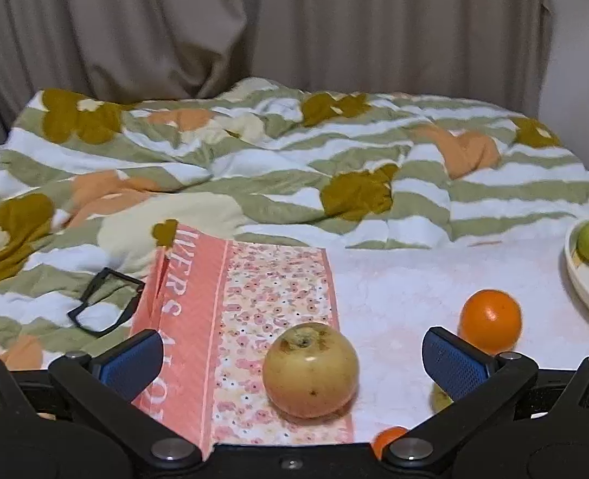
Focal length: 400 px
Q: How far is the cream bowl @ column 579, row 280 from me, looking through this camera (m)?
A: 0.342
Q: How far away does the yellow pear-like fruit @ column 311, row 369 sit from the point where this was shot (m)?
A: 0.266
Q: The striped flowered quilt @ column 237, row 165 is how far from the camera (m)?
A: 0.916
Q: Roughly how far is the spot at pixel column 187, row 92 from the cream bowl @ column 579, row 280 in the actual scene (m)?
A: 1.308
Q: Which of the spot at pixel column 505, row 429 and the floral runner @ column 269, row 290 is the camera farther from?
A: floral runner @ column 269, row 290
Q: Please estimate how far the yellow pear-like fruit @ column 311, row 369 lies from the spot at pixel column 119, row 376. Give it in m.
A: 0.179
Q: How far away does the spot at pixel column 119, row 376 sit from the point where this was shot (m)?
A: 0.106
